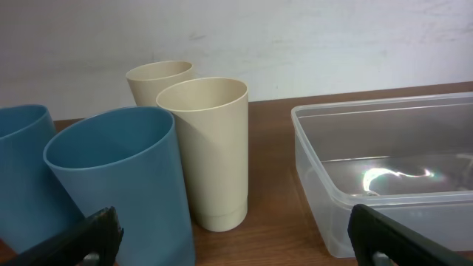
[request] Would the blue cup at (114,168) be in the half of this photo touching the neighbouring image if the neighbour went on the left? Format: JSON
[reply] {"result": "yes"}
[request] Would a small rightward step of the gripper, as seen by the wrist camera, shrink its side-to-side gap to the blue cup? Format: JSON
[reply] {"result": "no"}
